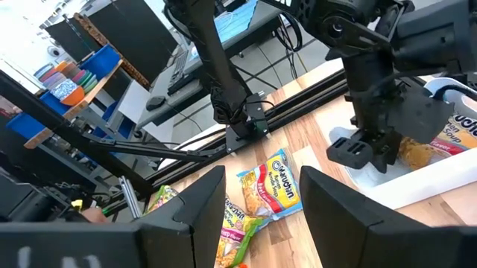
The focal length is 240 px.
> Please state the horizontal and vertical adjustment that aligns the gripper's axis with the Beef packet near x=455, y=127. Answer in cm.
right 27.9 centimeters and down 4.8 centimeters
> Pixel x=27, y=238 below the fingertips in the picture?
yes
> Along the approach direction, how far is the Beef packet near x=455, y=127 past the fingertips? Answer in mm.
roughly 210 millimeters
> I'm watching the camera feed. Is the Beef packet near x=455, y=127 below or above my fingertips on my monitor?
above
